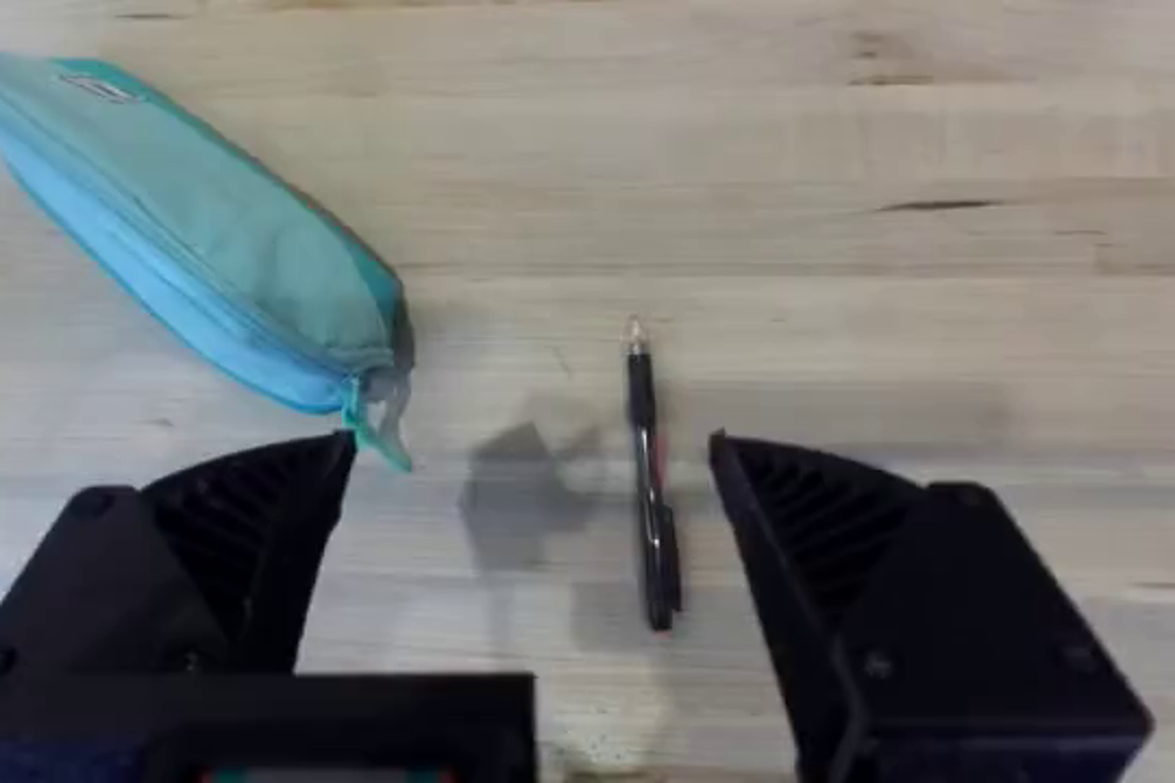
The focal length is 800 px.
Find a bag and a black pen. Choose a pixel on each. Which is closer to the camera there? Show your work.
Bag: at (246, 270), depth: about 31.5 cm
Black pen: at (653, 512), depth: about 36.9 cm
Comparison: 31.5 < 36.9
Answer: bag
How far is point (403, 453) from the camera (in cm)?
38.7
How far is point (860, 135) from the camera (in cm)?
37.8
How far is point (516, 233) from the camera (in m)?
0.39
